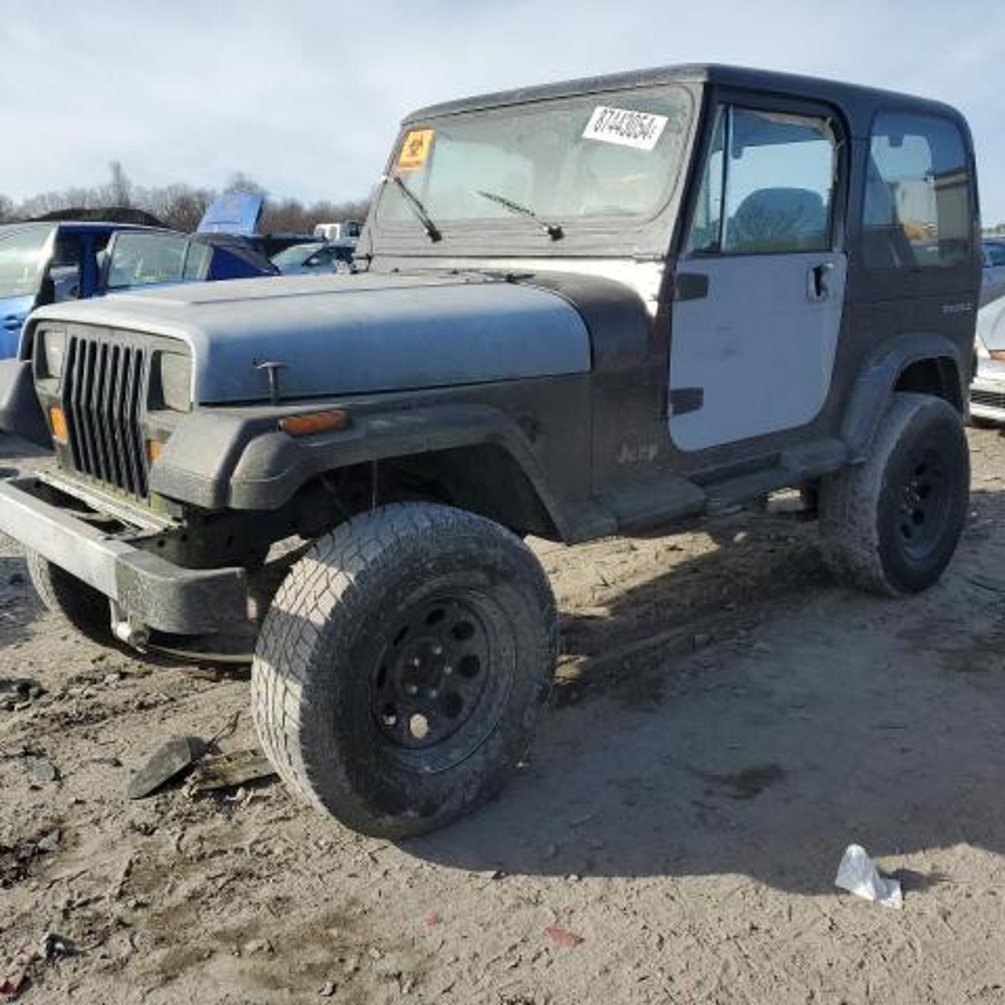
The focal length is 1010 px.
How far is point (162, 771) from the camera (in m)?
3.260
